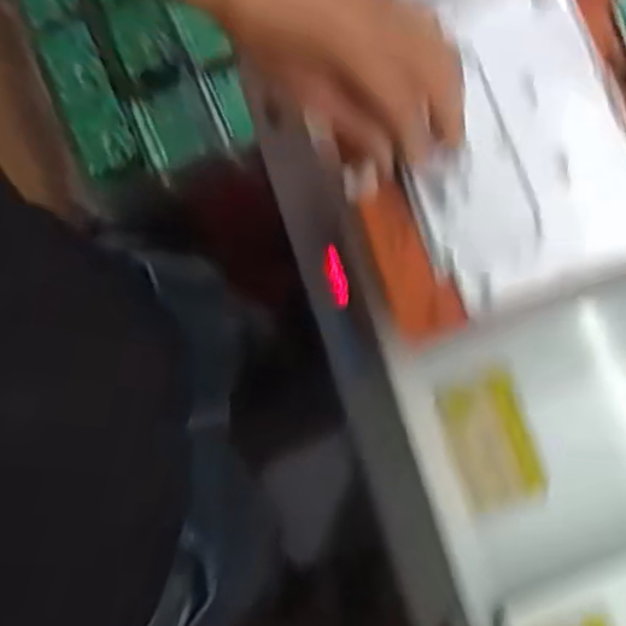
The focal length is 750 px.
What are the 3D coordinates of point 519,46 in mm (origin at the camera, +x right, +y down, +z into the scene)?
(128, -166, 444)

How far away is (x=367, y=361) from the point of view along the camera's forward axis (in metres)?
0.512

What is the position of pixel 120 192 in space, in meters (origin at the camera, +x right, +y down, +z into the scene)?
(-0.219, -0.145, 0.936)

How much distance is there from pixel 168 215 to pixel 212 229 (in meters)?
0.055

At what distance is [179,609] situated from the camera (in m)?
0.598

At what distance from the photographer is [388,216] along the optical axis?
44.1 centimetres

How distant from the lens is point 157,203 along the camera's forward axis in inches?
36.96

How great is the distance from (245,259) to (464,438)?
1.749ft

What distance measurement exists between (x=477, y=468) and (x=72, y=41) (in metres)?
0.744

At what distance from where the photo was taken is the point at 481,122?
1.489 feet

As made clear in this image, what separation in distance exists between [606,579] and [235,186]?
0.648 m

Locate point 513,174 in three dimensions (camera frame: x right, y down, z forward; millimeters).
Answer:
(122, -84, 436)

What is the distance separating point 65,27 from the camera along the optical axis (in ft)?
3.120

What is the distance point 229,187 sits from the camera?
36.73 inches

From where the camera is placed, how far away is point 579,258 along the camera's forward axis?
1.345ft

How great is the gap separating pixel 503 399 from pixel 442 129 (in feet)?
0.576

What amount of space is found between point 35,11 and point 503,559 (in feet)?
2.736

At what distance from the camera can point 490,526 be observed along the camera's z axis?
465 mm
